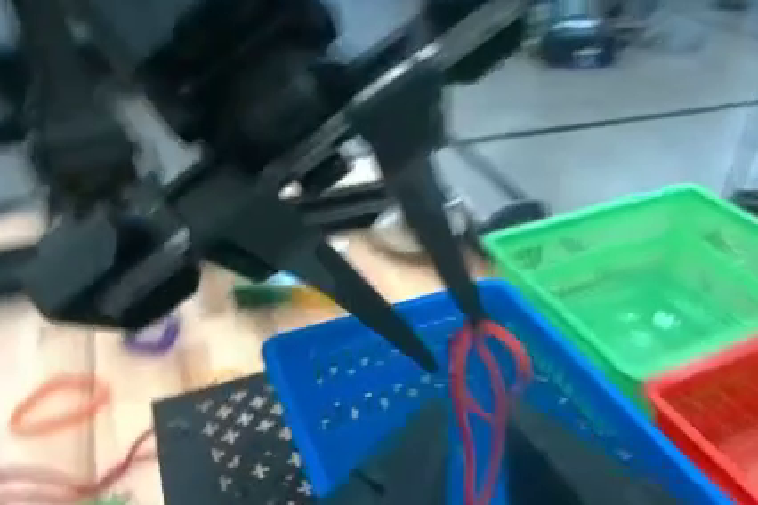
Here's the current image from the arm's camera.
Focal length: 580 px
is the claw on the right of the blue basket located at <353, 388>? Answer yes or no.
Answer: Yes
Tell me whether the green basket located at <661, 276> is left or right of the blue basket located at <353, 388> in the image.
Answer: right
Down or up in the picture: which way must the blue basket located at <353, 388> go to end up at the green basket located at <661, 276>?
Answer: up
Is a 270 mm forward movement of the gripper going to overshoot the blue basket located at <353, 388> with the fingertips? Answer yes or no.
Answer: Yes
